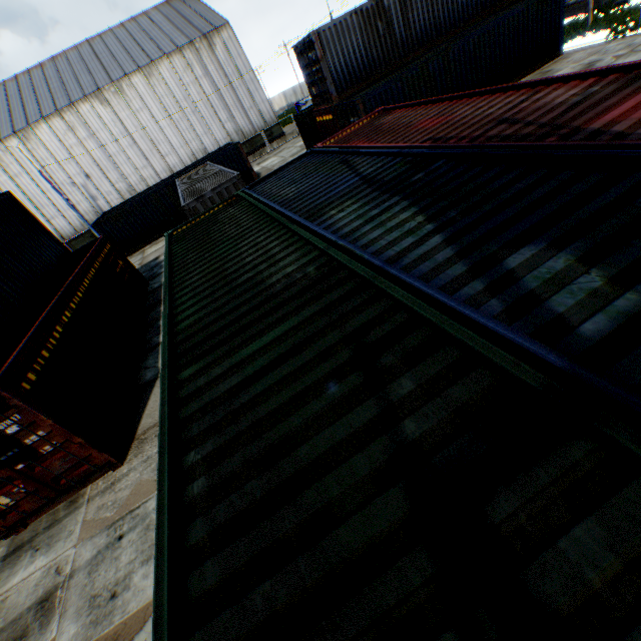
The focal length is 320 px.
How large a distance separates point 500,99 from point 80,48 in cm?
5015

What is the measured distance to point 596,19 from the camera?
19672 mm

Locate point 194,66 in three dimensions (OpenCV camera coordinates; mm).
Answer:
(-12734, -25721, 32469)

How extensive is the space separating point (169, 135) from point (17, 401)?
118 feet

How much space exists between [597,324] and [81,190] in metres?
42.1

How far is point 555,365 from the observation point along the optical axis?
6.06 ft

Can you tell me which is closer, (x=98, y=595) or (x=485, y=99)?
(x=98, y=595)

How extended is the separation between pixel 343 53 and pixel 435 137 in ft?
43.2

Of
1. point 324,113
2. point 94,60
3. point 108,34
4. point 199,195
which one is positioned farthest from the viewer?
point 108,34

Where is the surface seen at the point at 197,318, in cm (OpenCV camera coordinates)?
(-173, -2, 453)

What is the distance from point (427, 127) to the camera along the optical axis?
6.88 metres

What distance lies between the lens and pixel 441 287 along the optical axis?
291cm

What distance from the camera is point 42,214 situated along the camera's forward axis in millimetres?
32000

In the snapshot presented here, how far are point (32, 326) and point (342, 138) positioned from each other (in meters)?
9.91

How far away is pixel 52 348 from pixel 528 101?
36.1ft

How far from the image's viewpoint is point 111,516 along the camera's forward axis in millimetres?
6352

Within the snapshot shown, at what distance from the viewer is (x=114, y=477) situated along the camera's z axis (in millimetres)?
7141

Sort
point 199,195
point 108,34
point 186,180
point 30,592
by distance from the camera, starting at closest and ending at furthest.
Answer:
point 30,592 → point 199,195 → point 186,180 → point 108,34

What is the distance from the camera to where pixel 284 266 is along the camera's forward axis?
4.65 m

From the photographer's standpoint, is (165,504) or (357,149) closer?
(165,504)

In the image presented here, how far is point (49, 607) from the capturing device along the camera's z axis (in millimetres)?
5434

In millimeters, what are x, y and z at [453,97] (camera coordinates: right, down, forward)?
(3128, -5253, 7555)

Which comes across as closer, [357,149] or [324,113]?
[357,149]
